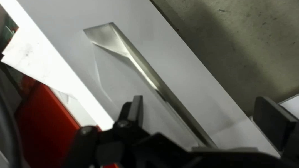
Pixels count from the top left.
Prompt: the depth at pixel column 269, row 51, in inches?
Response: 33.9 in from the camera.

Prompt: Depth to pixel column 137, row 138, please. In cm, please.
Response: That's 10.4 cm.

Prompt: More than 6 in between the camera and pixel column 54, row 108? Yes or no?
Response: yes

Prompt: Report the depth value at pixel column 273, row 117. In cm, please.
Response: Roughly 13.2 cm from the viewpoint.

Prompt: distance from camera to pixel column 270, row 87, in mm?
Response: Roughly 905 mm from the viewpoint.

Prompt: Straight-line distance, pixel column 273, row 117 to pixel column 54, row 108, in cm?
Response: My estimate is 38.1 cm.

